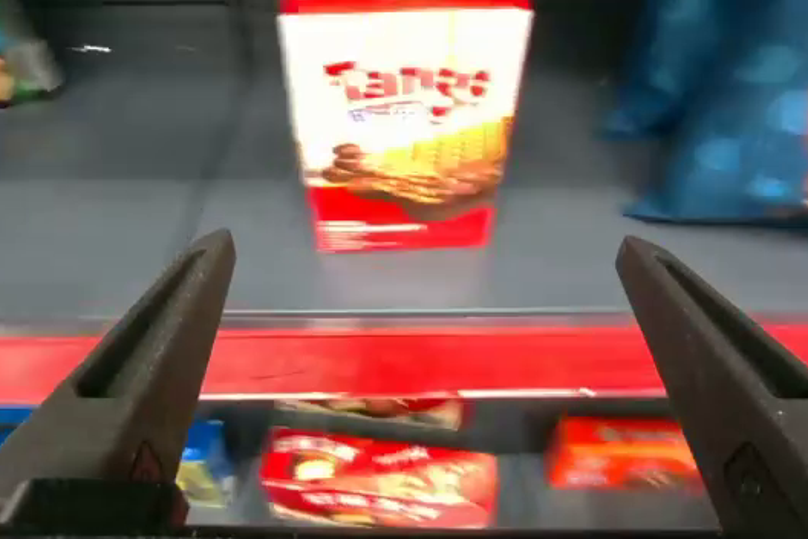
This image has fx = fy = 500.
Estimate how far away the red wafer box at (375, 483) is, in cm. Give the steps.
Actual size: about 23.3 cm
Edge pixels: (260, 469), (494, 499)
Apparent size = sqrt((494 - 260)^2 + (499 - 469)^2) = 236 px
Depth = focal length * actual size / apparent size = 500 * 23.3 / 236 = 49.4 cm
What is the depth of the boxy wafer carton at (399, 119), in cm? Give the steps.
Actual size: about 10.3 cm
Edge pixels: (293, 119), (511, 119)
Apparent size = 511 - 293 = 218 px
Depth = focal length * actual size / apparent size = 500 * 10.3 / 218 = 23.6 cm
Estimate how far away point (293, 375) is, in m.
0.26
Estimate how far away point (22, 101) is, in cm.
40.2
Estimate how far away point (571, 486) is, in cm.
58.9
